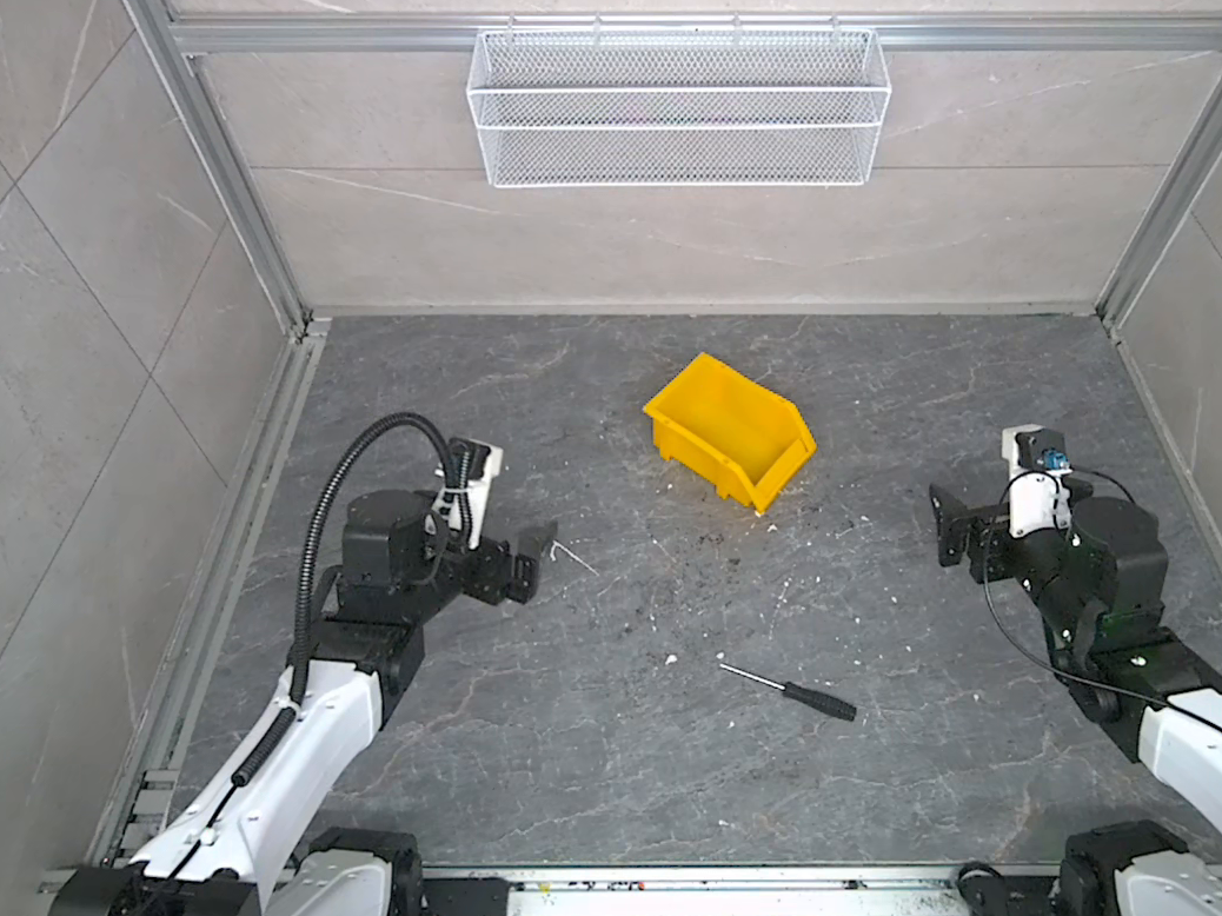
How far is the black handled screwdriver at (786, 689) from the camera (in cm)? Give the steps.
Edges: (717, 664), (856, 714)
Actual span ≈ 14.7 cm
Span in pixels = √((856 − 717)² + (714 − 664)²) = 148 px
Focal length ≈ 860 px
Distance from the camera = focal length × actual span ÷ span in pixels = 860 × 14.7 ÷ 148 = 85.4 cm
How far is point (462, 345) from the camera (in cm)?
119.8
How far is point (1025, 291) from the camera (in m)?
1.261
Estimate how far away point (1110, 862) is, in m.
0.646
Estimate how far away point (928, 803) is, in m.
0.818
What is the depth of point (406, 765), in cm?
83.5
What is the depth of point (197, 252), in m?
1.050
